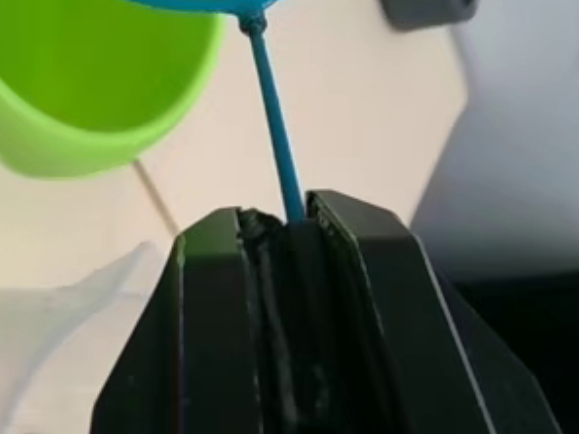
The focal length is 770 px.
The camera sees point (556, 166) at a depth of 31 inches.
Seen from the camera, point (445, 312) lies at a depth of 3 inches.
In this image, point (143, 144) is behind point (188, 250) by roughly 5 inches.
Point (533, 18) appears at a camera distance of 27 inches.
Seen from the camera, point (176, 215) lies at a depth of 14 inches.
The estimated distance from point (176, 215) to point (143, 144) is 6 inches.
